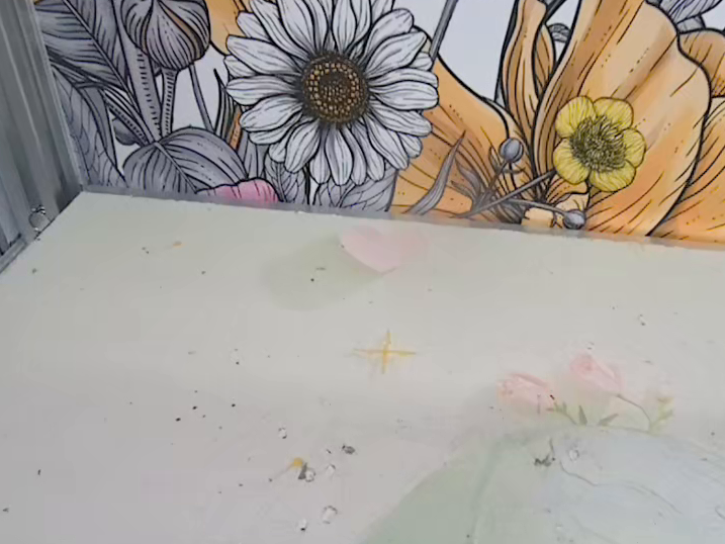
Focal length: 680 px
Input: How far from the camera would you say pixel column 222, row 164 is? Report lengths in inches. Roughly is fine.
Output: Close to 19 inches.
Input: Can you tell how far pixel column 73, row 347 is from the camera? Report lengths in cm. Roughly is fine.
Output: It's about 34 centimetres away.
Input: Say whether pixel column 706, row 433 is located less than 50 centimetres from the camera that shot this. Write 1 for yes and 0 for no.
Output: 1
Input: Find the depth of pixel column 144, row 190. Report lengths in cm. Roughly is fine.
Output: The depth is 51 centimetres.
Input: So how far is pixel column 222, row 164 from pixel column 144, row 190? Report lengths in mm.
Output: Approximately 62 millimetres.
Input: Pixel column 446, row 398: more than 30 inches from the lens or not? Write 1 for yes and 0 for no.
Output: 0
